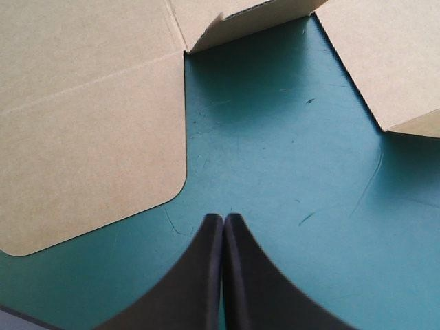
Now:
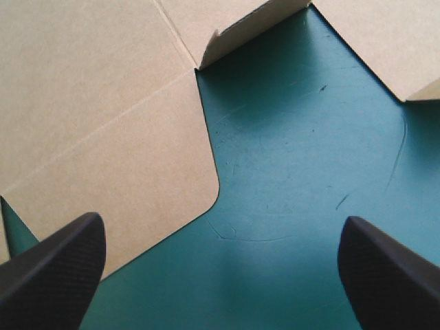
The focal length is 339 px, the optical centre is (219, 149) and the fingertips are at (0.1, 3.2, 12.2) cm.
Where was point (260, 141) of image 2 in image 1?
[237, 141]
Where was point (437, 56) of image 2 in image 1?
[424, 93]
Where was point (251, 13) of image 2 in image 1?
[261, 4]
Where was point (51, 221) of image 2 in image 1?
out of view
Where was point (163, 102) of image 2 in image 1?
[143, 78]
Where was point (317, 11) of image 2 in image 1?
[319, 22]
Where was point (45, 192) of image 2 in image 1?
out of view
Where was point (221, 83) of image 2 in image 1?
[209, 73]
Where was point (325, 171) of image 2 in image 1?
[296, 185]
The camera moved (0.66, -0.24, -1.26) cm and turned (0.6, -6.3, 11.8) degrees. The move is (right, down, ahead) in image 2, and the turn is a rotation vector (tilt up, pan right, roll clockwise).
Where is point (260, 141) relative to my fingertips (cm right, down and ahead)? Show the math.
Match in image 1: (237, 141)
Lens distortion: small
Without the rotation = (237, 141) rotated by (-0.6, 6.3, -11.8) degrees = (273, 137)
Parallax in x = 273 - 260 = 13 px
Pixels from centre = 273 - 219 = 54 px
Depth = (focal length · move right - pixels from centre · move ahead) / parallax = (339 · 0.66 - 54 · (-1.26)) / 13 = (223.74 - (-68.04)) / 13 = 291.78 / 13 = 22.4 cm
Right of the camera = (x - centre x) · depth / focal length = (260 - 219) · 22.4 / 339 = 2.7 cm
Down from the camera = (y - centre y) · depth / focal length = (141 - 149) · 22.4 / 339 = -0.5 cm
From the fingertips = (right, down, depth) - fingertips = (2.7, -0.5, 22.4) - (0.1, 3.2, 12.2) = (2.6, -3.7, 10.2) cm
If I closed now, would that point be between the fingertips? no
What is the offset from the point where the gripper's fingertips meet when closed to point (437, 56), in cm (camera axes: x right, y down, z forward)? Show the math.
Match in image 1: (424, 93)
Lens distortion: small
Without the rotation = (424, 93) rotated by (-0.6, 6.3, -11.8) degrees = (461, 45)
Parallax in x = 461 - 437 = 24 px
Pixels from centre = 461 - 219 = 242 px
Depth = (focal length · move right - pixels from centre · move ahead) / parallax = (339 · 0.66 - 242 · (-1.26)) / 24 = (223.74 - (-304.92)) / 24 = 528.66 / 24 = 22.0 cm
Right of the camera ≈ 14.0 cm
Down from the camera ≈ -6.0 cm
From the fingertips = (right, down, depth) - fingertips = (14.0, -6.0, 22.0) - (0.1, 3.2, 12.2) = (13.9, -9.2, 9.8) cm
If I closed now, would that point be between the fingertips? no
